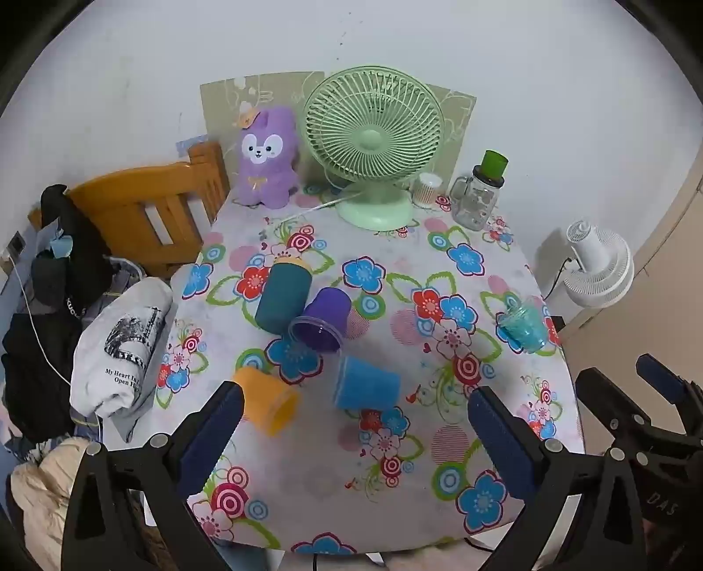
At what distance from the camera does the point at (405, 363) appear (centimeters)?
38.9
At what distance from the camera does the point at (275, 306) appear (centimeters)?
36.3
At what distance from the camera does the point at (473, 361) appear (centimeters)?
39.6
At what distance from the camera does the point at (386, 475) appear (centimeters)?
29.8
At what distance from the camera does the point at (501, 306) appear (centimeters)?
46.2
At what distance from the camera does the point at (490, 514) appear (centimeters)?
26.2
